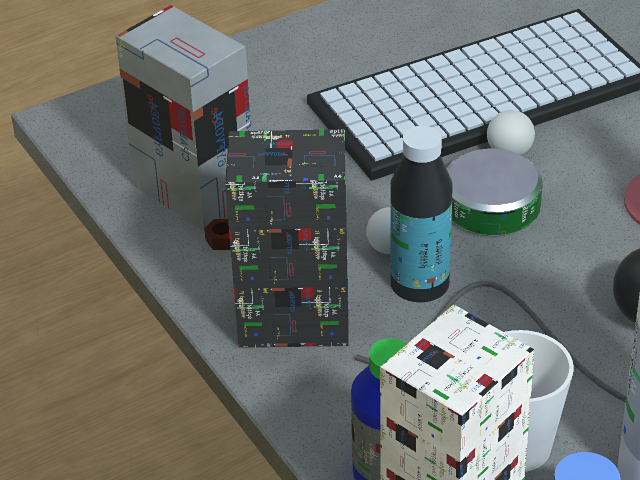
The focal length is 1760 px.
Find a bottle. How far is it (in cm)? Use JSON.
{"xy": [420, 219], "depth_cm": 138.8}
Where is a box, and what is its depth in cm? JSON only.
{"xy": [182, 110], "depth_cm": 144.6}
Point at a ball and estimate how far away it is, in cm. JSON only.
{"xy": [511, 132], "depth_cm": 155.8}
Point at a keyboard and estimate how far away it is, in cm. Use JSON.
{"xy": [478, 89], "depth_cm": 163.9}
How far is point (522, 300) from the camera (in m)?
1.44
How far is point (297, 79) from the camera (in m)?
1.69
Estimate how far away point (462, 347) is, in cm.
113.4
